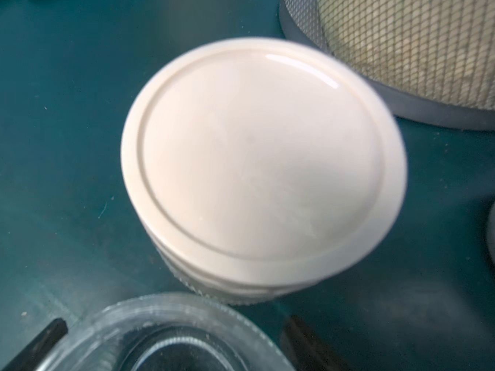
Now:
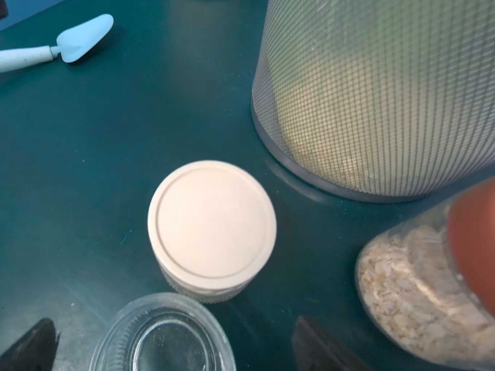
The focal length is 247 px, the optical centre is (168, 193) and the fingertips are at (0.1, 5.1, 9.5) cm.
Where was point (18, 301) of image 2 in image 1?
out of view
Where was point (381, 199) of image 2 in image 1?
out of view
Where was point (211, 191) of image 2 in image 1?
[241, 94]
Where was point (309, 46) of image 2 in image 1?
out of view
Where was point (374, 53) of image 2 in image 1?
out of view
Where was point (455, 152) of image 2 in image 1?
out of view
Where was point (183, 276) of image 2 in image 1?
[201, 261]
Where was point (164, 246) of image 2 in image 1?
[161, 205]
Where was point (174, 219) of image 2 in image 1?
[174, 153]
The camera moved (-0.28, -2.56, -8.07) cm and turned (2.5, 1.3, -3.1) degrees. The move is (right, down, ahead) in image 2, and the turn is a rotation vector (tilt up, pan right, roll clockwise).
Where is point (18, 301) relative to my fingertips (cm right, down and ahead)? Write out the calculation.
Same point in image 1: out of view, so can't triangulate
Estimated depth ≈ 21.4 cm
Right of the camera ≈ -13.1 cm
Down from the camera ≈ 8.7 cm
Offset = (right, down, depth) - fingertips = (-13.1, 8.7, 21.4) - (0.1, 5.1, 9.5) = (-13.2, 3.6, 11.9) cm
Would the fingertips close on that exact spot? no
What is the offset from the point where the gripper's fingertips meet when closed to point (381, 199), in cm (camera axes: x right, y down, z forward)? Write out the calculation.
Same point in image 1: out of view, so can't triangulate
Estimated depth ≈ 22.4 cm
Right of the camera = (x - centre x) · depth / focal length = (381 - 168) · 22.4 / 247 = 19.3 cm
Down from the camera = (y - centre y) · depth / focal length = (199 - 193) · 22.4 / 247 = 0.5 cm
Offset = (right, down, depth) - fingertips = (19.3, 0.5, 22.4) - (0.1, 5.1, 9.5) = (19.2, -4.6, 12.9) cm
Would the fingertips close on that exact spot? no
